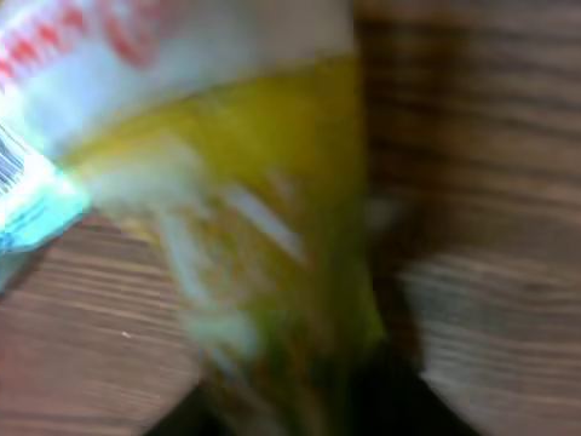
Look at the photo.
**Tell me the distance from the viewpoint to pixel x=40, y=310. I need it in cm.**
around 14.9 cm

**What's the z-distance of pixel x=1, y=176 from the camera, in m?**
around 0.097 m

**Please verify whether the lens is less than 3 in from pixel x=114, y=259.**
no

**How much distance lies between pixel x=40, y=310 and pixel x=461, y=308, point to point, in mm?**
around 147 mm

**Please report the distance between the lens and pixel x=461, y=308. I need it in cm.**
around 10.8 cm

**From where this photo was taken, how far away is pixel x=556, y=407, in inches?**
around 4.5 in

